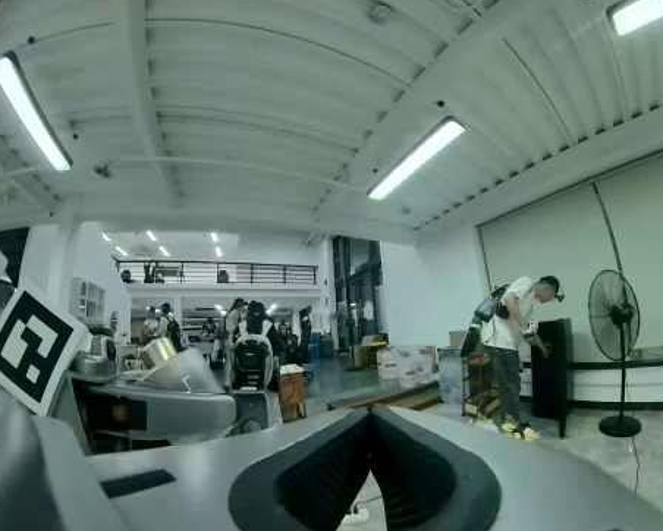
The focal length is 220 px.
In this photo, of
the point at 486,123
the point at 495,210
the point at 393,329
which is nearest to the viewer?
the point at 486,123

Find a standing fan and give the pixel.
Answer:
(615, 348)

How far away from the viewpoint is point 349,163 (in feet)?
7.37

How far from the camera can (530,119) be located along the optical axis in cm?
140.1

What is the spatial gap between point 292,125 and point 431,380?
3.73 m

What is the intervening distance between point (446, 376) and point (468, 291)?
1.27 meters

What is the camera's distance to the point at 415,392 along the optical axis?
2674mm

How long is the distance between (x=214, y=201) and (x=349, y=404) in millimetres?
3044

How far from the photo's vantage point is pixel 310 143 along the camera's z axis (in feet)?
6.62

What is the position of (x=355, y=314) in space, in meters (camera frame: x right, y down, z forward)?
(0.568, 1.179, 5.228)

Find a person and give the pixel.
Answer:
(511, 345)

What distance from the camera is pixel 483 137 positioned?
1749 mm

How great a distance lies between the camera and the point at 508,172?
215.1 cm

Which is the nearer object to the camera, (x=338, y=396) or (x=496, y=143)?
(x=496, y=143)

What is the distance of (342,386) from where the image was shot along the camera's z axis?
3.02 meters

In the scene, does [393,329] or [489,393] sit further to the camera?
[393,329]

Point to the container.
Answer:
(172, 361)

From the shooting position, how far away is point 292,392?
7.035 ft

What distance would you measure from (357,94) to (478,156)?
57.75 inches

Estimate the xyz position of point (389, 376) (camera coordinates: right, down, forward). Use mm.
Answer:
(894, 1768, 3179)
